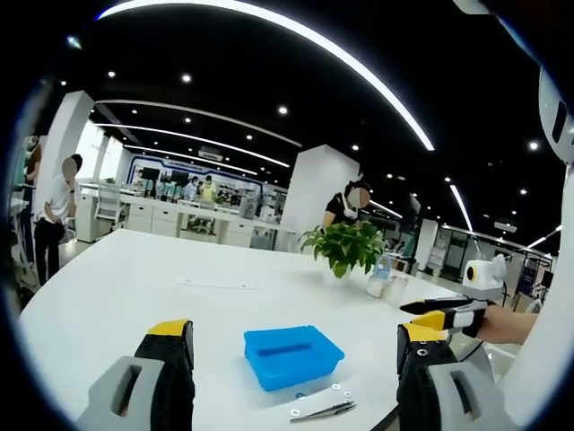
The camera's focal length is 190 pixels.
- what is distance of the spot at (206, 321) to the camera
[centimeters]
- That's 37.1 centimeters.
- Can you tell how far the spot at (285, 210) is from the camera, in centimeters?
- The camera is 368.6 centimeters from the spot at (285, 210).
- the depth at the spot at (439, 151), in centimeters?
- Depth: 212.2 centimeters.
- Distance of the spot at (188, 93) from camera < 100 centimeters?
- no
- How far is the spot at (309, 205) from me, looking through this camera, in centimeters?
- About 302.2 centimeters from the camera.
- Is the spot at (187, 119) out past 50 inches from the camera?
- yes
